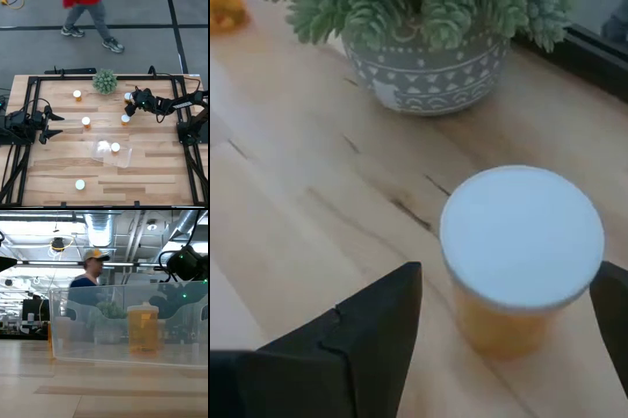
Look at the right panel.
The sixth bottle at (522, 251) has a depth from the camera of 9.5 centimetres.
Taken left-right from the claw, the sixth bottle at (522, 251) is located 0.2 centimetres to the right.
